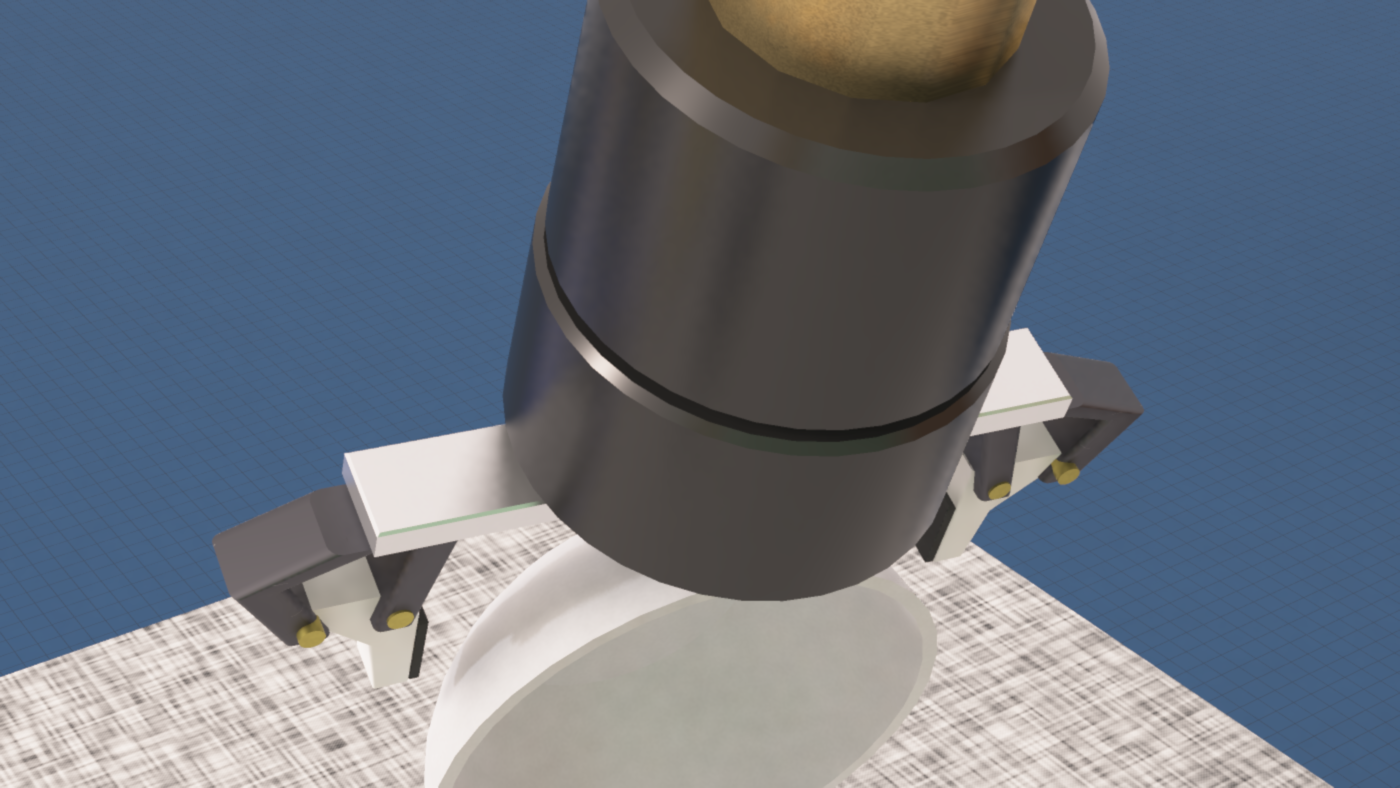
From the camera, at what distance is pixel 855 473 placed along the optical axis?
1.133 feet

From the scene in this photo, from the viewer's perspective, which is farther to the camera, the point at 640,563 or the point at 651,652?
the point at 651,652

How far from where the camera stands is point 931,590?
71.3cm

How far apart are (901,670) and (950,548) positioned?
0.089ft

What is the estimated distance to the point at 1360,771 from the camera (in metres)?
1.830

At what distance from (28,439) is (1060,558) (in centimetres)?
101.6

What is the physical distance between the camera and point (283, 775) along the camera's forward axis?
2.085 ft

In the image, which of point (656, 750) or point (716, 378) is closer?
point (716, 378)

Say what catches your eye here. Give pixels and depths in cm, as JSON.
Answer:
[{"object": "bowl", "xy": [674, 683], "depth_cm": 47.5}]

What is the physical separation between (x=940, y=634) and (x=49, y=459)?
1725 mm

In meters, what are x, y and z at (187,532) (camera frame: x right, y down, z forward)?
(-0.474, 0.128, 2.148)

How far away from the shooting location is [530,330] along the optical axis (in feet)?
1.180

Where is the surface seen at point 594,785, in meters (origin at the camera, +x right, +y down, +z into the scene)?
(-0.021, 0.079, 0.471)

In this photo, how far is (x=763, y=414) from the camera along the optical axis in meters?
0.335

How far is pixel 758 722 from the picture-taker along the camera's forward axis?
0.476 metres

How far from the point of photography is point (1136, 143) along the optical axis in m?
2.944

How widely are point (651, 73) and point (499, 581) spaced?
428mm

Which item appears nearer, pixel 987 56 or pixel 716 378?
pixel 987 56
